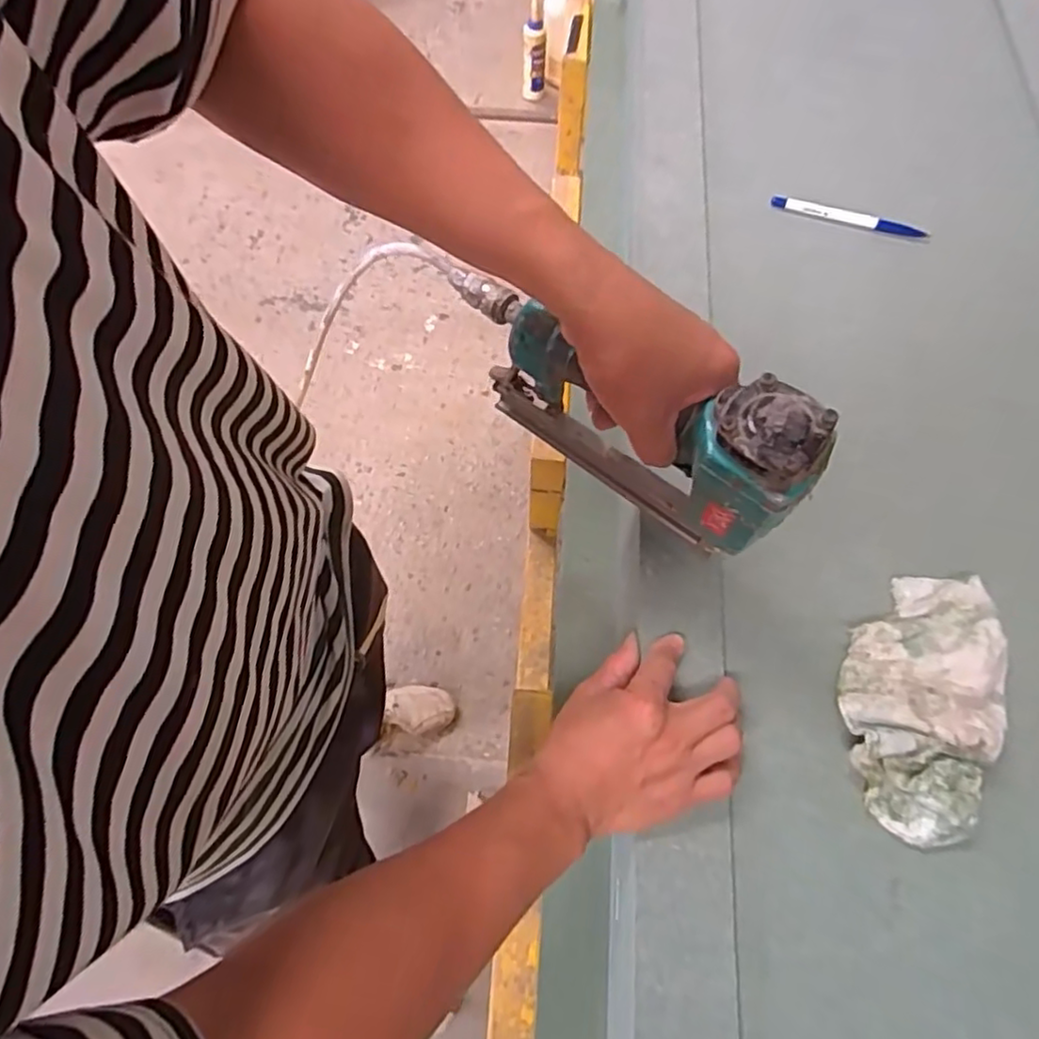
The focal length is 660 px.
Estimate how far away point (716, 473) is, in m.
0.39
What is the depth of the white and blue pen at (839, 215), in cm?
63.7
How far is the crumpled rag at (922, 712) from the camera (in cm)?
43.9
